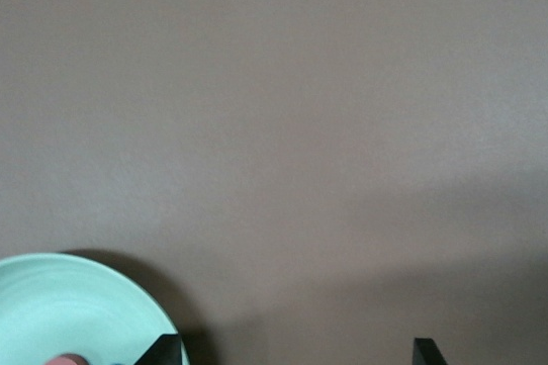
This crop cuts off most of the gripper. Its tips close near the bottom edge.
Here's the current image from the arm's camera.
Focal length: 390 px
> Operator question: is the green plate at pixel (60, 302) to the gripper's left in this view? (yes/no)
Yes
> How far should the end effector advance along its axis to be level with the green plate? Tell me briefly.
That'd be 126 millimeters.
